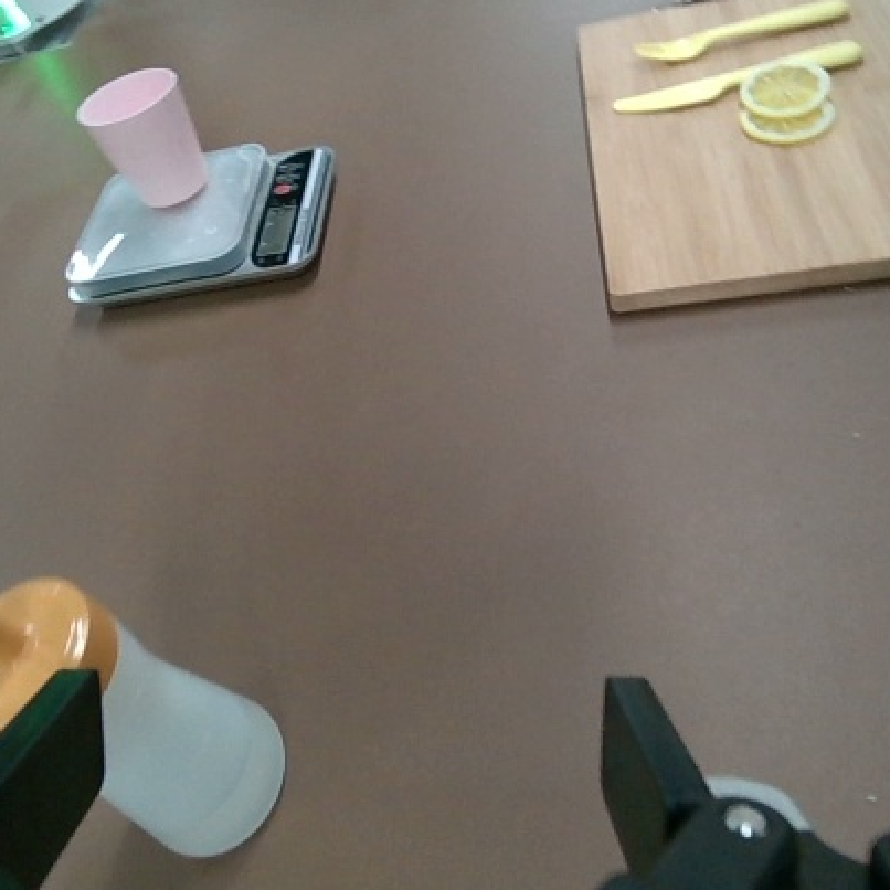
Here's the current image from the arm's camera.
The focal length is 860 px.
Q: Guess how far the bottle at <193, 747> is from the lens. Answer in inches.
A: 13.2 inches
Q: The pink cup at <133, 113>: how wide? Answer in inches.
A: 2.6 inches
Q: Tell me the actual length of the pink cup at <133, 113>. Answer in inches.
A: 3.9 inches
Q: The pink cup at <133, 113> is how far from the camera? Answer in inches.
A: 23.3 inches
